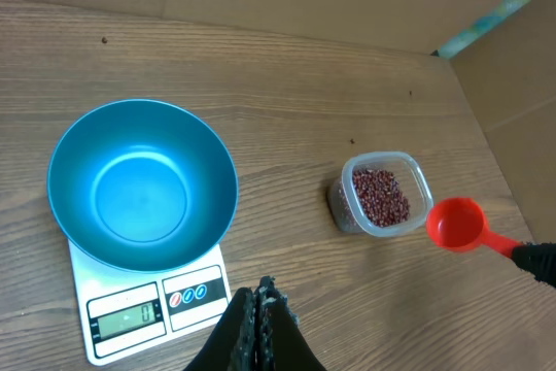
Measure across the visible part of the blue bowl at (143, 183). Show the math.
True size: about 16.5 cm
Edge pixels: (48, 175), (237, 196)
Size in the image = sqrt((237 - 48)^2 + (196 - 175)^2) = 190 px
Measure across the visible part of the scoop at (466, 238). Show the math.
True size: about 5.1 cm
Edge pixels: (455, 251), (485, 217)
Size in the image = sqrt((485 - 455)^2 + (251 - 217)^2) = 45 px
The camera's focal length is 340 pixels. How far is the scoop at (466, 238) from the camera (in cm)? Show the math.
Distance = focal length * true size / size in the image = 340 * 5.1 / 45 = 38.5 cm
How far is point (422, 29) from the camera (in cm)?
71.7
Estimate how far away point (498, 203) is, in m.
0.73
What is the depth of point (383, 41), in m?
0.72
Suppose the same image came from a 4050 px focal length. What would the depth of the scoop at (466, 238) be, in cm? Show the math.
Distance = focal length * true size / size in the image = 4050 * 5.1 / 45 = 459.0 cm
